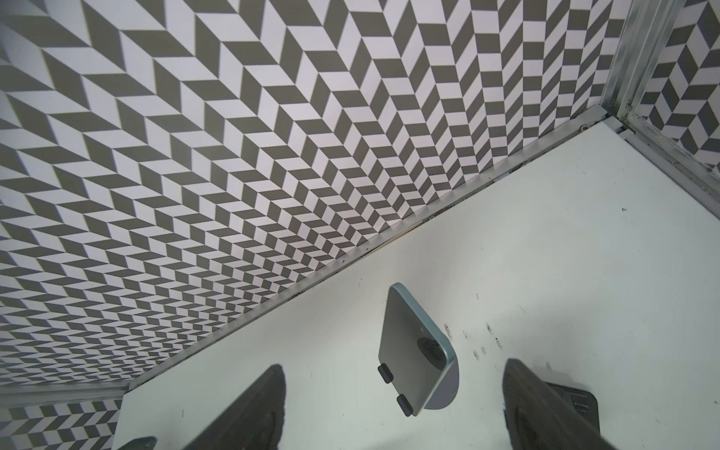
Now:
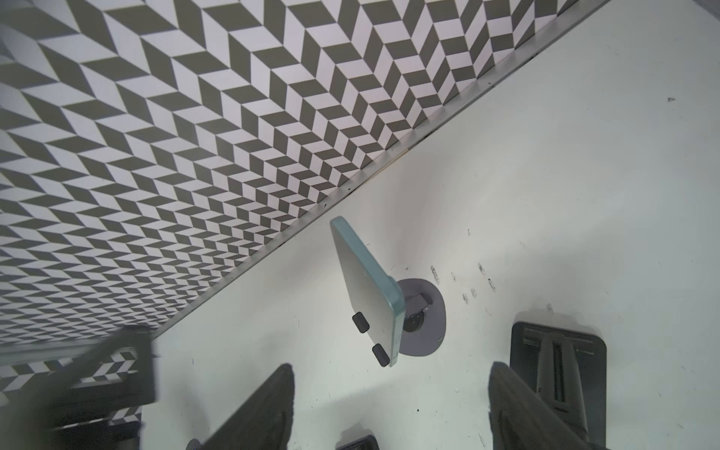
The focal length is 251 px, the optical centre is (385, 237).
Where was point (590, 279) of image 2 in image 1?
[579, 342]
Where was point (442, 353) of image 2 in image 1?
[456, 406]
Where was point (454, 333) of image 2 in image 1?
[466, 387]
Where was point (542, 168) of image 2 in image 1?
[535, 249]
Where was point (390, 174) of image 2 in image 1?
[407, 241]
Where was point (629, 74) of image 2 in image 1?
[593, 187]
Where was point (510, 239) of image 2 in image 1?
[513, 305]
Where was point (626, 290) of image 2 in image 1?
[607, 352]
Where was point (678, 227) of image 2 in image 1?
[640, 303]
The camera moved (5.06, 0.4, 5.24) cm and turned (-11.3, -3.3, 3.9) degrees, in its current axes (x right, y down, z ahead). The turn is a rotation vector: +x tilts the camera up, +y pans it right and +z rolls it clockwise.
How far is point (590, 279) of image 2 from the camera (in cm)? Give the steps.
Match in image 1: (579, 342)
Lens distortion: small
With the camera's turn undone = (579, 342) rotated by (11.3, 3.3, -3.9) degrees = (596, 278)
Parallax in x = 596 - 590 = 6 px, too small to triangulate
Estimated depth ≈ 21.7 cm
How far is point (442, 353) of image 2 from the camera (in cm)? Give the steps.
Match in image 1: (456, 406)
Lens distortion: small, but non-square pixels can throw off triangulation
Estimated depth ≈ 27.1 cm
